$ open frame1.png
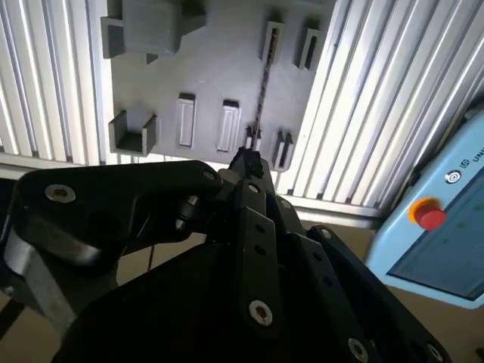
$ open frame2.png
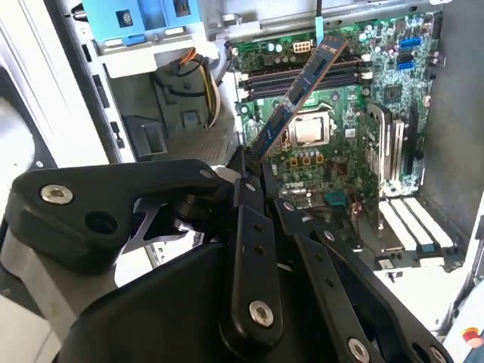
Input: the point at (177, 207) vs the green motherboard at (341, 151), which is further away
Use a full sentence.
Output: Of the point at (177, 207) and the green motherboard at (341, 151), the one with the larger depth is the green motherboard at (341, 151).
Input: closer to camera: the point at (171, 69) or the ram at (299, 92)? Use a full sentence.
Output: Comparing the point at (171, 69) with the ram at (299, 92), the nearer to the camera is the ram at (299, 92).
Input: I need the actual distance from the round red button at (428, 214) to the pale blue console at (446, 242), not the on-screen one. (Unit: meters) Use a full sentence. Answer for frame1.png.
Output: Taking depth into account, the round red button at (428, 214) and the pale blue console at (446, 242) are 0.085 m apart.
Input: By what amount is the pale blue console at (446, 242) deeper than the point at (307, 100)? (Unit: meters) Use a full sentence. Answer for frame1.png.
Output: Along the depth axis, the pale blue console at (446, 242) lies beyond the point at (307, 100) by 0.065 m.
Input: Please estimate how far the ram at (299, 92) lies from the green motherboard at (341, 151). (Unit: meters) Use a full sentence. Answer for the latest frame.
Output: distance from the ram at (299, 92) to the green motherboard at (341, 151) is roughly 0.288 m
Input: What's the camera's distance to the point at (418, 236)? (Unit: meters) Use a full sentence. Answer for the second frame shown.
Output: The range from the camera to the point at (418, 236) is 0.370 m.
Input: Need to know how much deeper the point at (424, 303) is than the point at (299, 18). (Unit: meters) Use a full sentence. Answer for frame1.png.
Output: With the point at (299, 18) set to zero depth, the point at (424, 303) sits at 0.200 m.
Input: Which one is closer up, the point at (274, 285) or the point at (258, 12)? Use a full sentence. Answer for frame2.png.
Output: For the point at (274, 285) versus the point at (258, 12), closer to the camera is the point at (274, 285).
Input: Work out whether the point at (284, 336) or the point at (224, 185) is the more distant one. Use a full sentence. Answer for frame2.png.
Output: From the camera's viewpoint, the farther of the point at (284, 336) and the point at (224, 185) is the point at (224, 185).
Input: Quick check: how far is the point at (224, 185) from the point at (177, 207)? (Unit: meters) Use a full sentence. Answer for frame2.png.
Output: The direct distance between the point at (224, 185) and the point at (177, 207) works out to 0.022 m.
